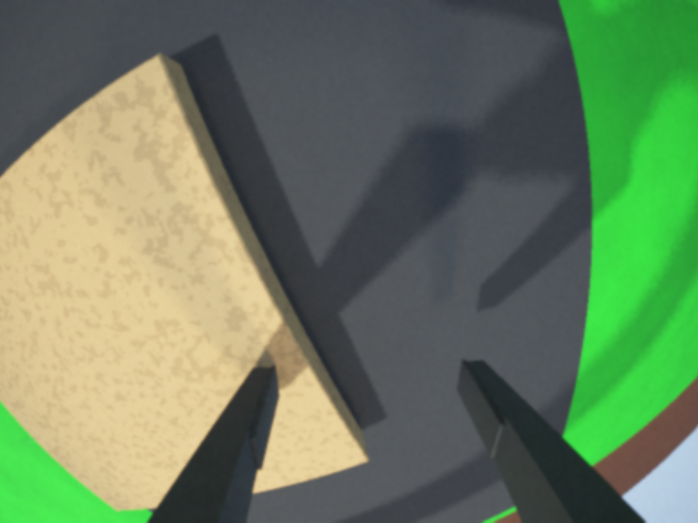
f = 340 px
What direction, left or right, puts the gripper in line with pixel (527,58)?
right
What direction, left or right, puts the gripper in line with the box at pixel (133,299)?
left
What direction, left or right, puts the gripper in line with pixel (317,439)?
left
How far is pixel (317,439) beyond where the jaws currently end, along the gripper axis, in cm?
0.8 centimetres
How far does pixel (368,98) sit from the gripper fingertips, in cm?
9.8 centimetres
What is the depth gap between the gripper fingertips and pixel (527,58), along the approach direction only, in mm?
22 millimetres
